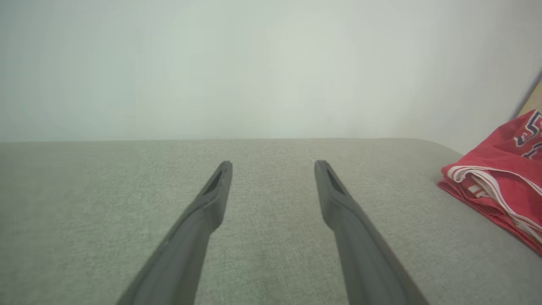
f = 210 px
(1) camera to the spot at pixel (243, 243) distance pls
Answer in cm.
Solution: 16.3 cm
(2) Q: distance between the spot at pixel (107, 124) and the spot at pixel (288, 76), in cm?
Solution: 41.3 cm
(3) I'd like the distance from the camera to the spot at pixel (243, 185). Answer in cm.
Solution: 22.6 cm
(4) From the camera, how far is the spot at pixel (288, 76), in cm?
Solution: 49.5 cm
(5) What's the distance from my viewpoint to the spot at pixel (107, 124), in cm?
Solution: 41.6 cm
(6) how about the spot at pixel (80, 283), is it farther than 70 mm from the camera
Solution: Yes
